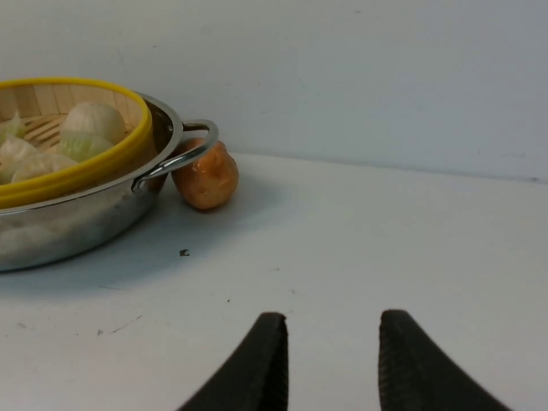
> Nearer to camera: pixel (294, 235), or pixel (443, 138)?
pixel (294, 235)
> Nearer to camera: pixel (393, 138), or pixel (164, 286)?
pixel (164, 286)
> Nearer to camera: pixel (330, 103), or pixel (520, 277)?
pixel (520, 277)
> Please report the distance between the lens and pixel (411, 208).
about 492mm
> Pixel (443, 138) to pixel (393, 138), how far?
about 53mm
